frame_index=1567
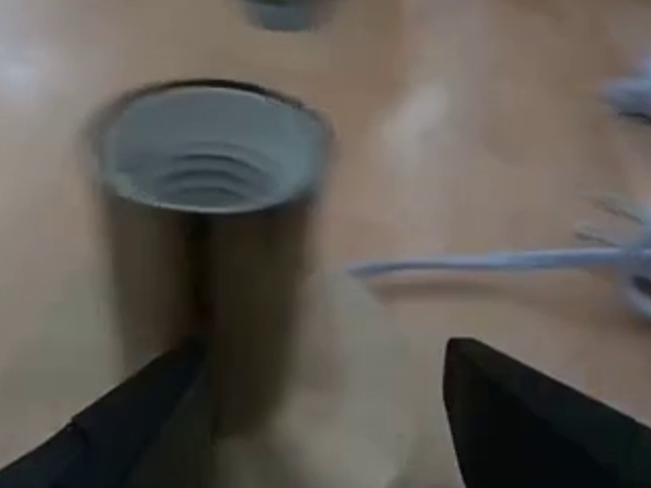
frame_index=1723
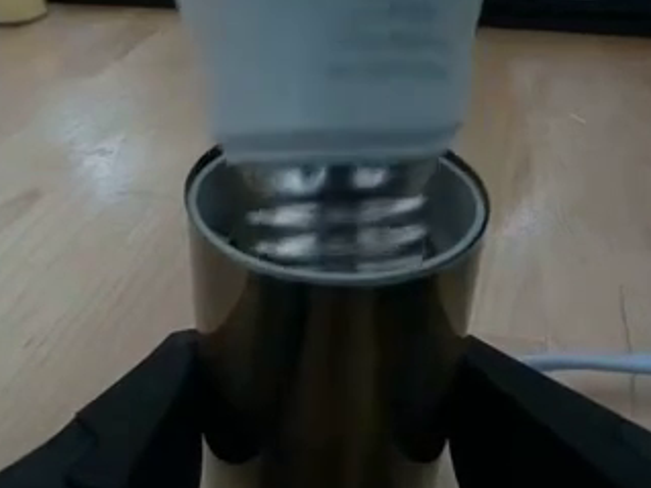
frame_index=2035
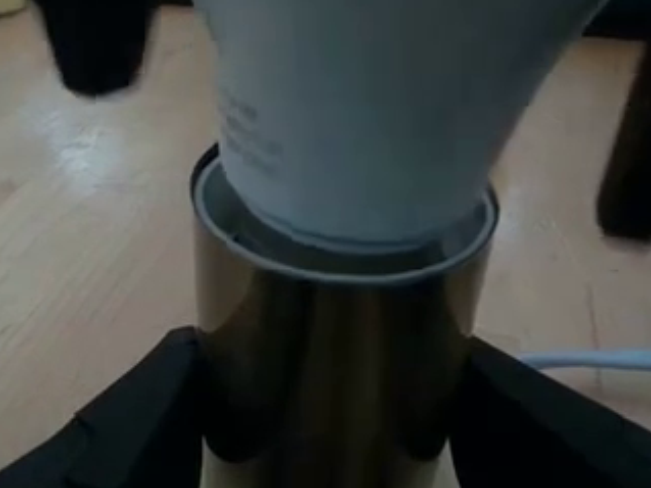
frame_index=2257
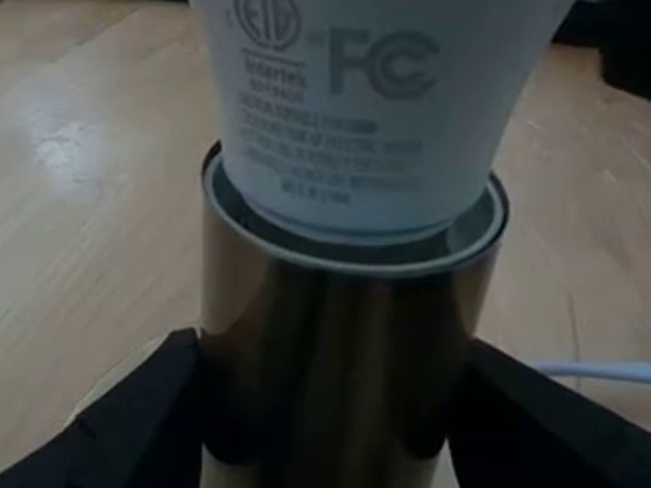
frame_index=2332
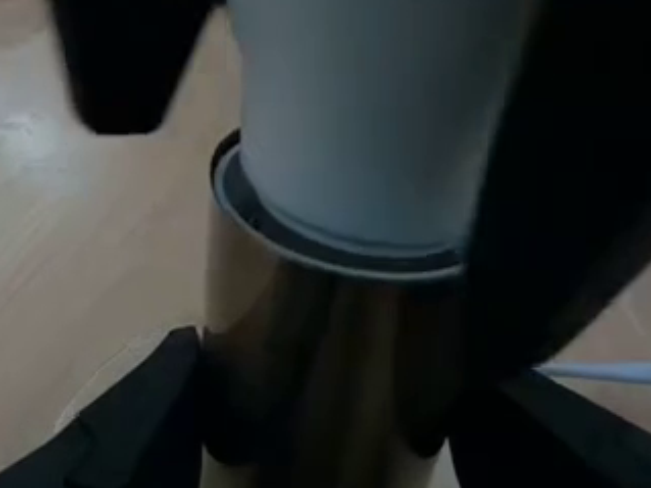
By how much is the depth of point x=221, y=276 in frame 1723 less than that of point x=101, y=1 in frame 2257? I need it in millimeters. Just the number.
358

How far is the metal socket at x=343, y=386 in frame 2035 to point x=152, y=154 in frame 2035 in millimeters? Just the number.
202

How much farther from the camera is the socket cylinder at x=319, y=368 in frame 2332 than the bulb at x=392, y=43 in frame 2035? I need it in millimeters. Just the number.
22

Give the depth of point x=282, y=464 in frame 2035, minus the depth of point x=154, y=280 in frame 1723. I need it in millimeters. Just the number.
-105

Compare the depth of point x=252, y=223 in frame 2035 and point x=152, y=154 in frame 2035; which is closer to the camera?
point x=252, y=223 in frame 2035

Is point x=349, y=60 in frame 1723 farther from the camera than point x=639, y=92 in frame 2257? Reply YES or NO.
NO

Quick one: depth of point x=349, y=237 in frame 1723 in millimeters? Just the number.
73

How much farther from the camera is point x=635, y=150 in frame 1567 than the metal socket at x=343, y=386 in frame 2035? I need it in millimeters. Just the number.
196

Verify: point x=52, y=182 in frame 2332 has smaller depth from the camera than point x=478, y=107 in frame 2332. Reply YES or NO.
NO

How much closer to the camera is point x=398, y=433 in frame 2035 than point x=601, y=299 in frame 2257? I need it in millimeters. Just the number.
114

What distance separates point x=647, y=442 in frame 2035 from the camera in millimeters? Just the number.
73

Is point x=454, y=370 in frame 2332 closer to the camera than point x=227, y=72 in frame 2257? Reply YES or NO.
NO

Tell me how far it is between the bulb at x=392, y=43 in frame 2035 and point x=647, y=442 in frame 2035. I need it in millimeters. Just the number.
50

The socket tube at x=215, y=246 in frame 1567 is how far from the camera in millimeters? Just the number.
104

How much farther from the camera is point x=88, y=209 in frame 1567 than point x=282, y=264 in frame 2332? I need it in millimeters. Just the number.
140

